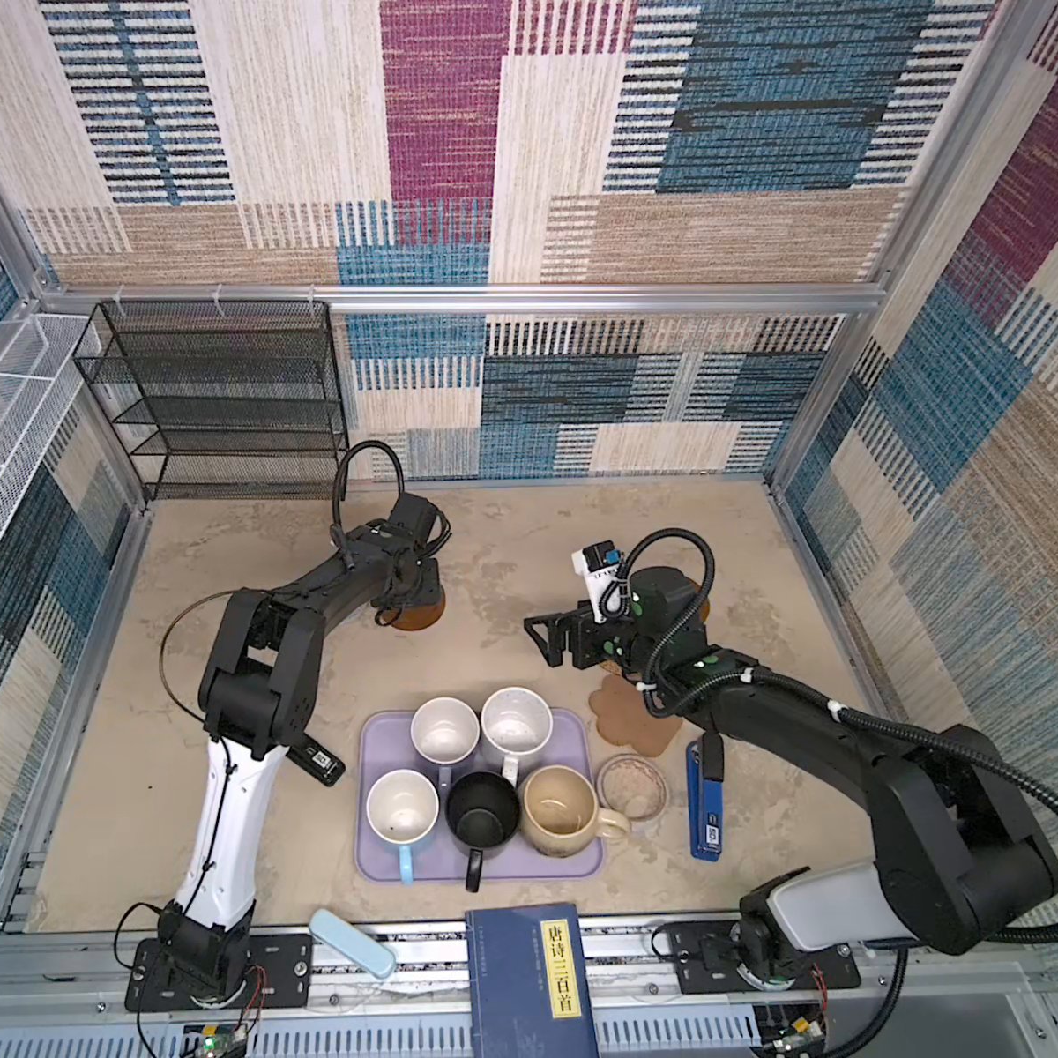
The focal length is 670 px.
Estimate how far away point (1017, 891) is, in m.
0.440
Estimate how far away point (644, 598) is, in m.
0.702
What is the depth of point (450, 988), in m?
0.740
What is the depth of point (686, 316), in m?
1.017
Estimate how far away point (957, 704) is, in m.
0.852
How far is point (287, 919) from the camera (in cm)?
78.8
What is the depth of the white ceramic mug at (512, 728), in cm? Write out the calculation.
Physical size ≈ 11.3 cm
Edges: (493, 769), (531, 688)
Size in the image = √((531 - 493)² + (769 - 688)²) = 89 px
Depth = focal length × physical size / size in the image = 670 × 11.3 / 89 = 85.1 cm
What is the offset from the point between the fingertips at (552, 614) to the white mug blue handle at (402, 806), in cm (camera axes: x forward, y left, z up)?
-4.5, 19.8, -23.9
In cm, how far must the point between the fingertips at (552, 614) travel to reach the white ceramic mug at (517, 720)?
15.4
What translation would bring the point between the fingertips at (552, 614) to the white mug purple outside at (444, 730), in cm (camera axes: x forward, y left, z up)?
0.2, 14.4, -15.5
